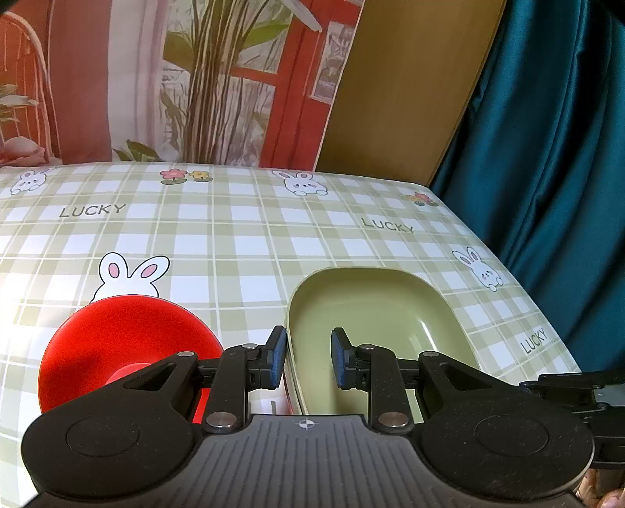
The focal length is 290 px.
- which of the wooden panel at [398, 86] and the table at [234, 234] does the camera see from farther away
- the wooden panel
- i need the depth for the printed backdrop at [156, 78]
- 33.9 centimetres
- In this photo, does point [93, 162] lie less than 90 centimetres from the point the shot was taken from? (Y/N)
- Y
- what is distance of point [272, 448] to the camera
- 4.8 centimetres
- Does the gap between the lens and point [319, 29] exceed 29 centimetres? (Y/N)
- Y
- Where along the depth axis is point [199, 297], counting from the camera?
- 24.5 centimetres
